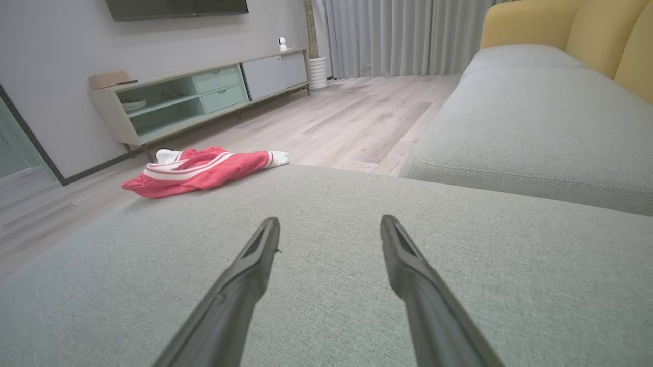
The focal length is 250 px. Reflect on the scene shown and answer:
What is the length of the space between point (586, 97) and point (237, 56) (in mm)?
2684

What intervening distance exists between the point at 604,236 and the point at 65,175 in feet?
8.123

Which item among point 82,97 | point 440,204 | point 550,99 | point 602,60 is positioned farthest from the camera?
point 82,97

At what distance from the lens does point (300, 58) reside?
2.725 metres

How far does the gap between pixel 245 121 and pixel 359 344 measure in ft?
8.067

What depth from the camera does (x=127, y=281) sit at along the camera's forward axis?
28.0 centimetres

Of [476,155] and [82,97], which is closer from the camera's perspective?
[476,155]

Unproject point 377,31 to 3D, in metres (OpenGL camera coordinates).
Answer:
(0.662, 2.274, -3.261)

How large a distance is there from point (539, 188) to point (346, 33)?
384.3cm

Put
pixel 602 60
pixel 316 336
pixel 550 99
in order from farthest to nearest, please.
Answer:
pixel 602 60 > pixel 550 99 > pixel 316 336

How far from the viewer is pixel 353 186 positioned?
38.4 cm

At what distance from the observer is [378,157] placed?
1334 millimetres

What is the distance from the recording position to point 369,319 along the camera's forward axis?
196 mm

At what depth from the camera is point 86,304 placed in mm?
263

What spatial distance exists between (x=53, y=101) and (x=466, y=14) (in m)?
3.805

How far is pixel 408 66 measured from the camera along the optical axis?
3.285m

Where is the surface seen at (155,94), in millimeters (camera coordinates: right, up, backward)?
(-1256, 809, -1805)

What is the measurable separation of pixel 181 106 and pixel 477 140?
2.206 metres

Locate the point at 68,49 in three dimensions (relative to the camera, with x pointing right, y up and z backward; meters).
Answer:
(-1.634, 0.977, -1.475)

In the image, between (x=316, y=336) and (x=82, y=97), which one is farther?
(x=82, y=97)

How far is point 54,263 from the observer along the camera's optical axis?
339 millimetres

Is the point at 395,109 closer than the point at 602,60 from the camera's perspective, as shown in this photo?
No

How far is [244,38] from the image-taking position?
247.0 centimetres
